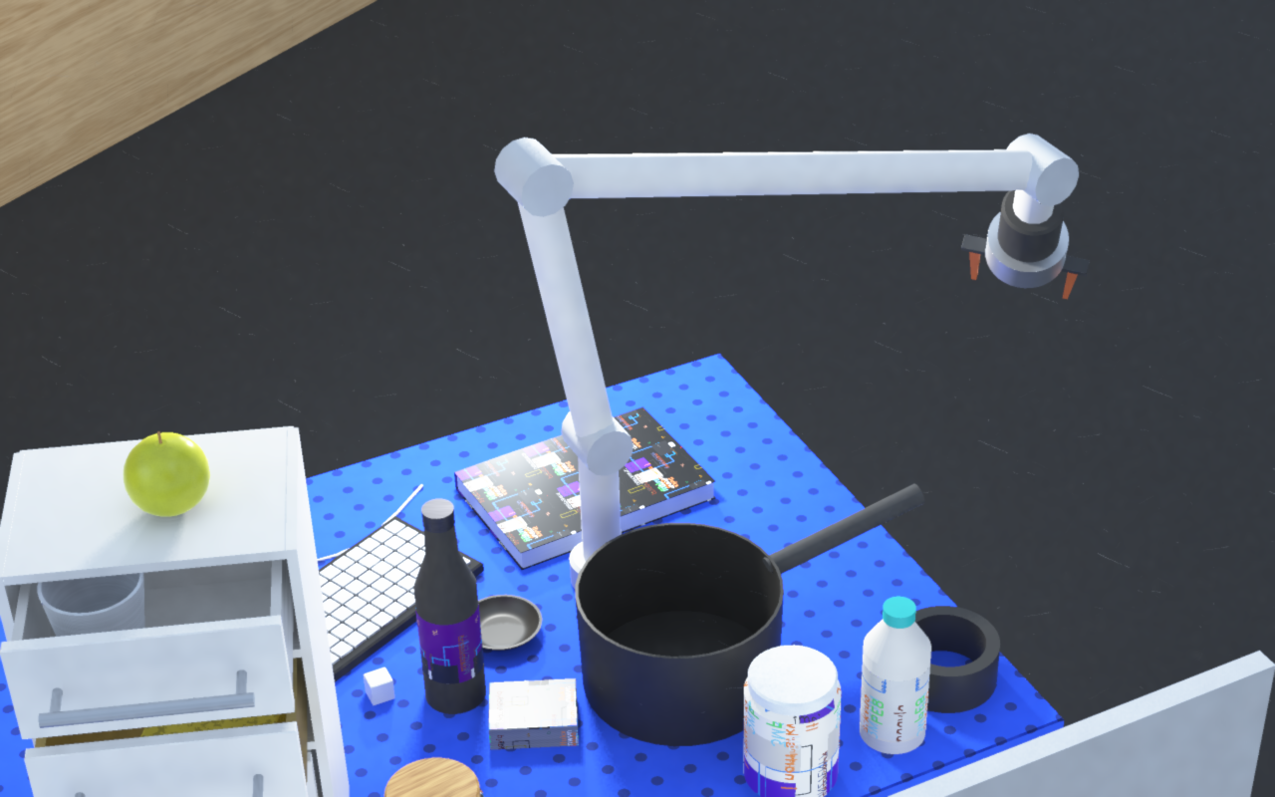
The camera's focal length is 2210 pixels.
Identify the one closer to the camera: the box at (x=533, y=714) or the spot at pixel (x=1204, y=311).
The box at (x=533, y=714)

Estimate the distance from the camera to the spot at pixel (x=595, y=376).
Roughly 2.13 m

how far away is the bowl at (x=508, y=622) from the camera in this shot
Roughly 2.25 m

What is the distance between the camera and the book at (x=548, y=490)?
Roughly 2.39 m

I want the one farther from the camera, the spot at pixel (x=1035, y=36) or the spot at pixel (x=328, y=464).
The spot at pixel (x=1035, y=36)

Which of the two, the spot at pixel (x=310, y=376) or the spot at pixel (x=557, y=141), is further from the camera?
The spot at pixel (x=557, y=141)

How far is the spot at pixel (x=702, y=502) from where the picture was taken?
Roughly 2.40 m

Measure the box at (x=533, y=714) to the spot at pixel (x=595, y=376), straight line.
Roughly 0.33 m

